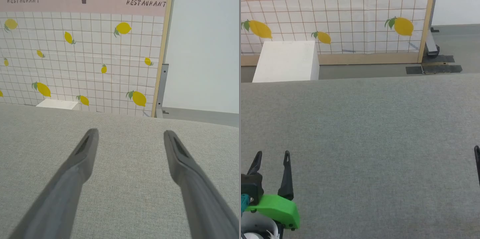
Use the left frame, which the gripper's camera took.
(1) Can you tell me which is farther away, point [59, 78] or point [171, 101]? Reply in plain English.
Solution: Point [171, 101] is the farther one.
(2) Not the pixel distance, the real one: how far is point [218, 178] from point [59, 78]? Reply in plain English.
Solution: The distance is about 92.0cm.
(3) Straight-line distance, point [171, 101] to point [136, 138]? Reply in plain English.
Solution: My estimate is 82.0cm.
(4) If I'm looking through this camera, how far away is point [218, 178]? Reply in plain English.
Solution: That's 27.1cm.
(5) Which object lies further away from the lens, point [153, 21] or point [103, 67]? Reply in plain English.
Solution: Point [103, 67] is further.
(6) For this image, determine the depth of point [225, 113]. Reply in plain English.
Solution: Roughly 109.0cm.
(7) What depth does the camera see point [136, 138] at? Reply in plain English.
Solution: Approximately 35.9cm.
(8) How far is point [103, 67] from point [153, 21]? Reply in plain English.
Solution: They're about 32.8cm apart.
